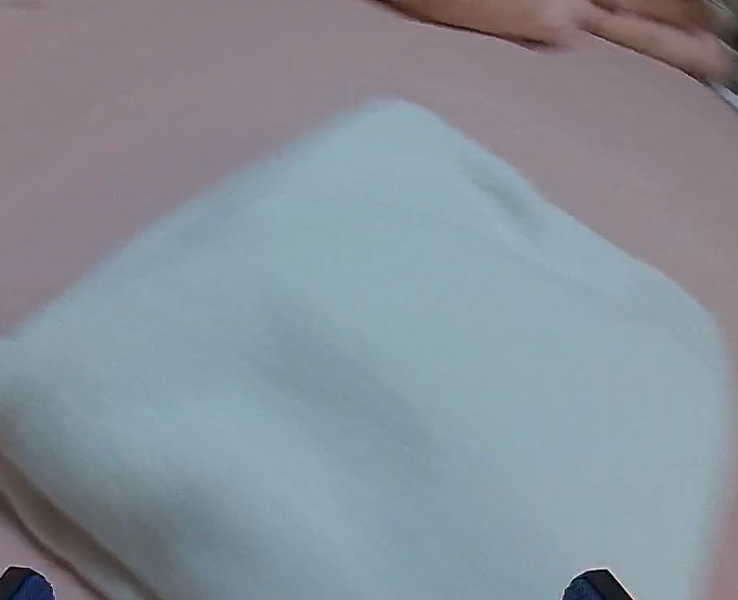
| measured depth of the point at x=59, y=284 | 21.6 cm |
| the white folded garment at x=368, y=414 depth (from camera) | 15.3 cm |
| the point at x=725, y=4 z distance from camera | 115.9 cm |
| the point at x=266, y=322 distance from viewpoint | 16.2 cm |
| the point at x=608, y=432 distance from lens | 17.5 cm |
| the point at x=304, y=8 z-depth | 50.1 cm |
